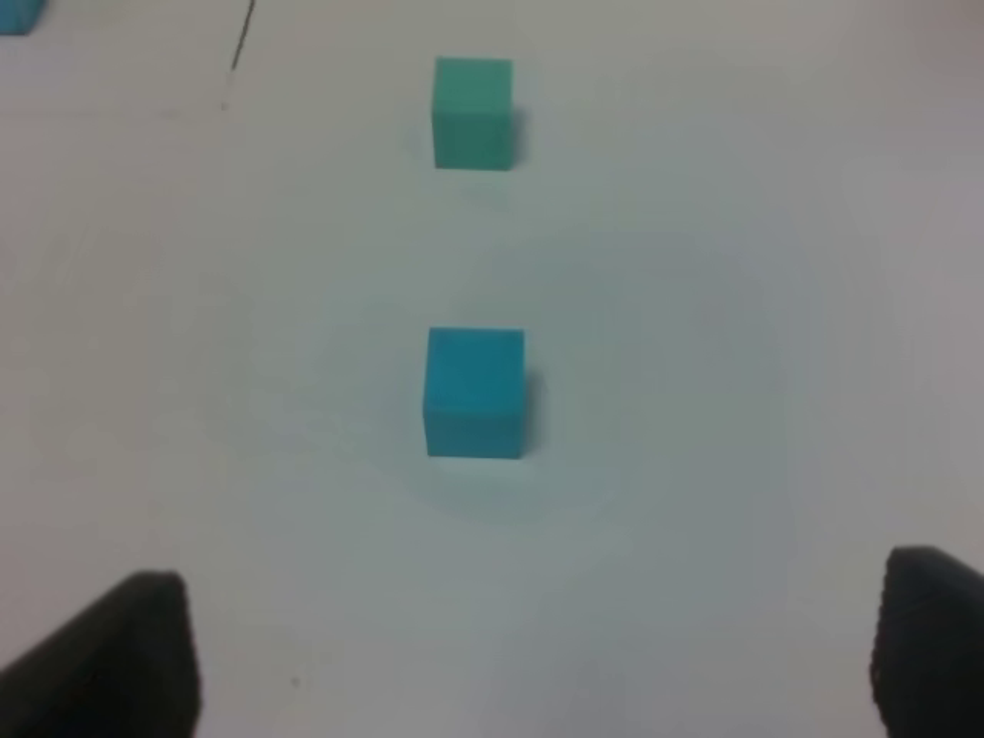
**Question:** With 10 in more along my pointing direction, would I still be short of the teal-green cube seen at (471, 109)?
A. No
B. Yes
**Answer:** B. Yes

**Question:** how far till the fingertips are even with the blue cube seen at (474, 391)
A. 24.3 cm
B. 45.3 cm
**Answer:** A. 24.3 cm

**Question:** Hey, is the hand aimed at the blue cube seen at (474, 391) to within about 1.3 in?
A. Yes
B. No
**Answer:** B. No

